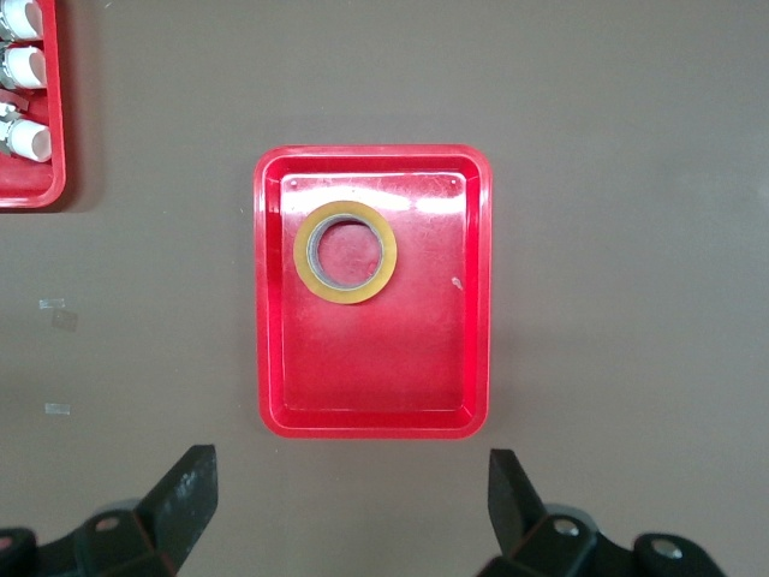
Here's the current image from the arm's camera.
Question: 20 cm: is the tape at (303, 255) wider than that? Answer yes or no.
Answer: No.

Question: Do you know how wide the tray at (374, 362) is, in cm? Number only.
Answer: 26.5

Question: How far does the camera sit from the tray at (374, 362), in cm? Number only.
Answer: 55.9

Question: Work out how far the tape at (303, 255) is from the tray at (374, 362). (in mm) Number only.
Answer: 155

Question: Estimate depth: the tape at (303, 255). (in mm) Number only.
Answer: 502

